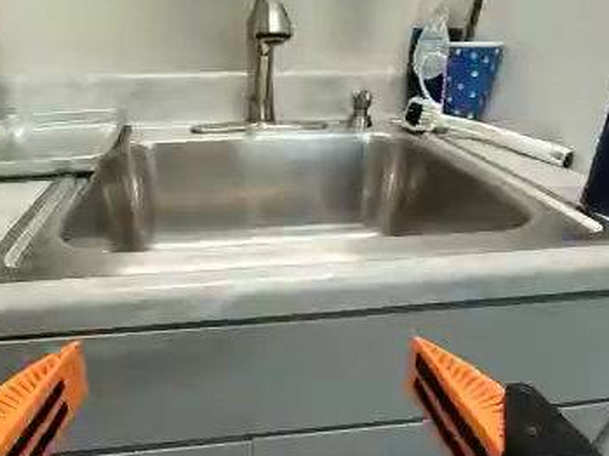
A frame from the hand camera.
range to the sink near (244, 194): 79 cm
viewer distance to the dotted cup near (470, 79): 78 cm
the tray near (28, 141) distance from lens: 67 cm
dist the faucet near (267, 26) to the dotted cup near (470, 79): 41 cm
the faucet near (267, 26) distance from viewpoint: 54 cm
